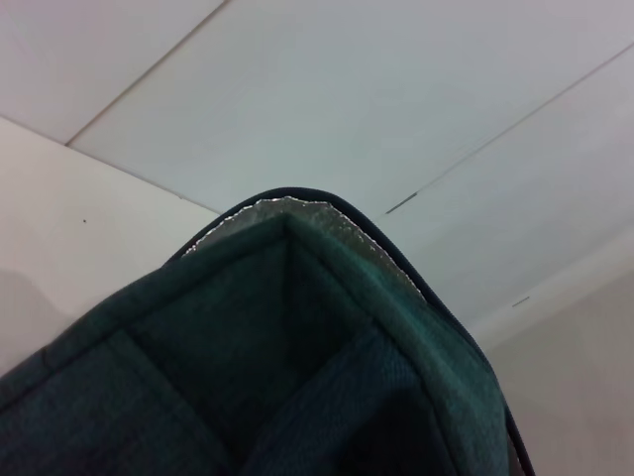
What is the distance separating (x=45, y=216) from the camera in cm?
37.9

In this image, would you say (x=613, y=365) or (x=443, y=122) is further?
(x=613, y=365)

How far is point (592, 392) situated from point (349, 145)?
119.8cm

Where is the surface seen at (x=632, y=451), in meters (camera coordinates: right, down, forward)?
(0.755, 0.496, 1.427)

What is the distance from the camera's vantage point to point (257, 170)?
0.550 metres

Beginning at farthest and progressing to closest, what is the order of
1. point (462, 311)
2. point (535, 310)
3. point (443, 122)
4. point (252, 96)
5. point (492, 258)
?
1. point (535, 310)
2. point (462, 311)
3. point (492, 258)
4. point (443, 122)
5. point (252, 96)

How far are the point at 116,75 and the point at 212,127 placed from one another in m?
0.094

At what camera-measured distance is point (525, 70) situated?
57.5 cm

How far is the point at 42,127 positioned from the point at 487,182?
519mm

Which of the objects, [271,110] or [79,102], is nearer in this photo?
[79,102]

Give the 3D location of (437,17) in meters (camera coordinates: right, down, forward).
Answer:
(0.098, -0.173, 0.472)

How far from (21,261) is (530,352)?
1409 millimetres

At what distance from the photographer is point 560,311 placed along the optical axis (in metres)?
1.507

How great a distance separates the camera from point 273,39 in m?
0.429

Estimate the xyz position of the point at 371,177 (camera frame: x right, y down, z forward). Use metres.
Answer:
(0.065, -0.067, 0.636)

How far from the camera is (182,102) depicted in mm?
447

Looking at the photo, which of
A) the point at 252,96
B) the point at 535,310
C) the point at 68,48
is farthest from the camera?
the point at 535,310

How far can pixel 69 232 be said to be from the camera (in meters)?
0.391

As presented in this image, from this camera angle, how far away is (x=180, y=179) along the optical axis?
0.522 metres

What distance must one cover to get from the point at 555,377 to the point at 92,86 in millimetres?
1399

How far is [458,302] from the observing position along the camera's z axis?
44.28 inches

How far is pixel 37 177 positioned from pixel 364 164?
1.036 feet

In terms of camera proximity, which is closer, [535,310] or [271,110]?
[271,110]
